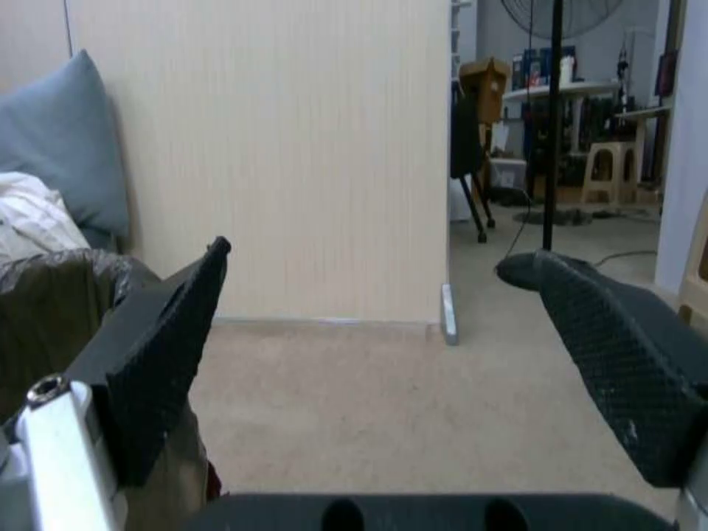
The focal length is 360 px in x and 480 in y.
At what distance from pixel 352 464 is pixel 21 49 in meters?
1.567

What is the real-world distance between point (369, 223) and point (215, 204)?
0.532 metres

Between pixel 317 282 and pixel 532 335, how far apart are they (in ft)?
2.287

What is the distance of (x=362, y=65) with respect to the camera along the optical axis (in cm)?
109.6

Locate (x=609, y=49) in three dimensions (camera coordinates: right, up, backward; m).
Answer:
(3.216, 2.058, -4.519)

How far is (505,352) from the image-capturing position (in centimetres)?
102.5

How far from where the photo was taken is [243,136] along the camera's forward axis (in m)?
1.176

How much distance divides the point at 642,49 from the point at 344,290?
16.903 feet

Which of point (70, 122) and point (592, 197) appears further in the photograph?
point (592, 197)

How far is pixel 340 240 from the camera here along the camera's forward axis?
3.911 feet

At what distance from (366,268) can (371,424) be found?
481mm

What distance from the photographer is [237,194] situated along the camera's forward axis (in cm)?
121.0

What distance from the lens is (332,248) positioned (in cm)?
120.0

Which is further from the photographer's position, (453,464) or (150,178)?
(150,178)

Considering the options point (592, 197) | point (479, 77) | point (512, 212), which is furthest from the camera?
point (479, 77)

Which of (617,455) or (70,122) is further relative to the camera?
(70,122)

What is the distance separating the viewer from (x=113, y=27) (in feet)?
3.845

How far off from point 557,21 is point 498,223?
1309mm

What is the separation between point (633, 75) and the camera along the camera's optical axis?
4.410 meters

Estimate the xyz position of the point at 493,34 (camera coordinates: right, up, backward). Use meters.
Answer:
(1.636, 2.072, -4.260)

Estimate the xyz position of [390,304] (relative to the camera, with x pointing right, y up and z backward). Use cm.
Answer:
(11.3, -10.0, -120.7)

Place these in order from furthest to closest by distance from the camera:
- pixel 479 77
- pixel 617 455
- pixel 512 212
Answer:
pixel 479 77, pixel 512 212, pixel 617 455

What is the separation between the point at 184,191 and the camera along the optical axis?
123.2 centimetres
